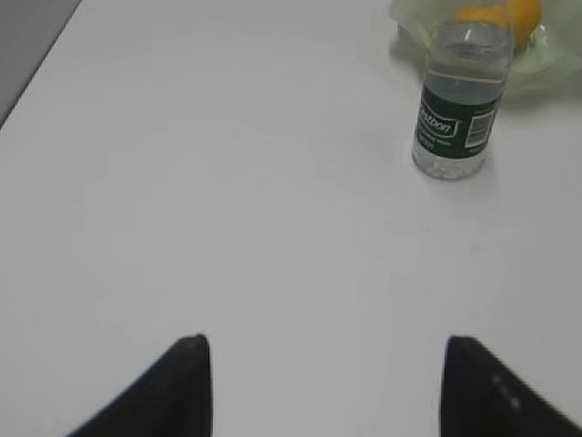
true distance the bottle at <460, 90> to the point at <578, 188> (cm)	13.8
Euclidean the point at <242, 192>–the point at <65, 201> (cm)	13.6
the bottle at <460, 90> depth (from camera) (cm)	42.6
